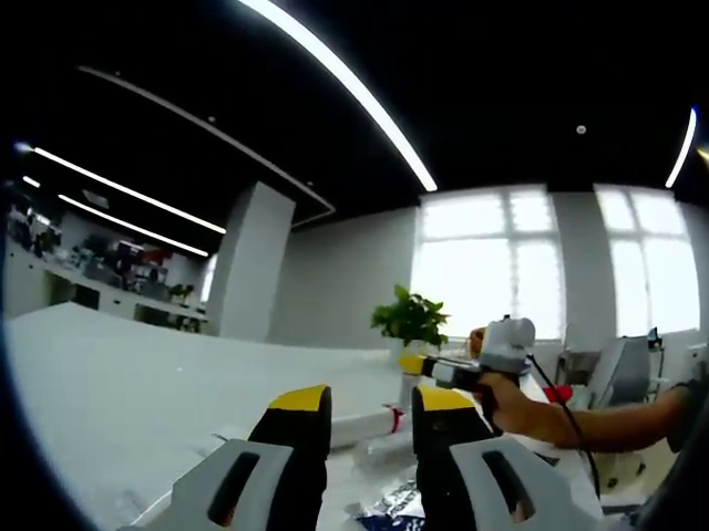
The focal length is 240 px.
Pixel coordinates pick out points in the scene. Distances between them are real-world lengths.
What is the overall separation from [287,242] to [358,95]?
2947mm

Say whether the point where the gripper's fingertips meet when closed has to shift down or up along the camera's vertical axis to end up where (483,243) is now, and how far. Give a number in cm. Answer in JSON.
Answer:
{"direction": "up", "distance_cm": 41.8}

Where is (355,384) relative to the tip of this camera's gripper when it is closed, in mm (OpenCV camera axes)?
(-24, 218, 429)

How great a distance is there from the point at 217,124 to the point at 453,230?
9.430 feet

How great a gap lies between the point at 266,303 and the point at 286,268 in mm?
1004

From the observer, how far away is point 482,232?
227.9 cm

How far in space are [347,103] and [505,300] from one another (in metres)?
2.420

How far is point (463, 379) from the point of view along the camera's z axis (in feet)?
0.912

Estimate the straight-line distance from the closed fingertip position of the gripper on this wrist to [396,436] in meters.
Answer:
0.158

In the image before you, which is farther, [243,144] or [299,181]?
[299,181]

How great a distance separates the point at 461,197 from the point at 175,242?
4.776m

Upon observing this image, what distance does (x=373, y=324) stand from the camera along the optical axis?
45.86 inches

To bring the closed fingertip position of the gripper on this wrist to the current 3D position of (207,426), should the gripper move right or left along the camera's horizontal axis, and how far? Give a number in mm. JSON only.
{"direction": "left", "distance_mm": 178}

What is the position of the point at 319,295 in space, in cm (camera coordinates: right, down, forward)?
(-62.1, 23.6, 314.0)

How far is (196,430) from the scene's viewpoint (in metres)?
0.163

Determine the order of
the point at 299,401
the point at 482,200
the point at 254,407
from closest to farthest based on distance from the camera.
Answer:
the point at 299,401, the point at 254,407, the point at 482,200

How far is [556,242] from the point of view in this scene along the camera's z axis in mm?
1823

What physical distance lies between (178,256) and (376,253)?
12.022 ft

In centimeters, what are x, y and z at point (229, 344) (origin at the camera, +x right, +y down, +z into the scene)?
(-51.0, 24.9, 75.4)

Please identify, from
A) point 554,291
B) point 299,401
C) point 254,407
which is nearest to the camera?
point 299,401

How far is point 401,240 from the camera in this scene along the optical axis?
9.028 ft

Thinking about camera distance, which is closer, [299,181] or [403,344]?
[403,344]

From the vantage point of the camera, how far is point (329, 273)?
10.378 feet

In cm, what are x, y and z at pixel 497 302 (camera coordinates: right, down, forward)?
(129.6, 23.5, 203.2)

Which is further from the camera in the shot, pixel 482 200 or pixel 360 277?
pixel 360 277

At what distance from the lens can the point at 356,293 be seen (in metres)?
2.857

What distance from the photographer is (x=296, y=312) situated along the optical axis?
327.2 centimetres
